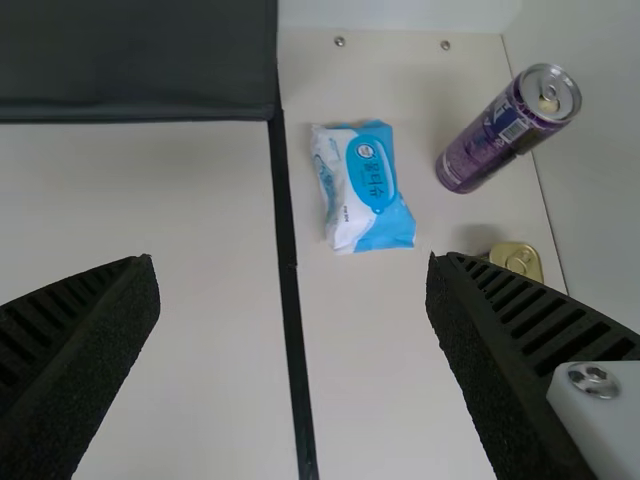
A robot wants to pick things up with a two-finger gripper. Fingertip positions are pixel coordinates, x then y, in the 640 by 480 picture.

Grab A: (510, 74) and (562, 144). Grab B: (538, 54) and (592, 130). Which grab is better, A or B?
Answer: A

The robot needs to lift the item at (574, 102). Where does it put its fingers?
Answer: [[495, 81], [558, 147]]

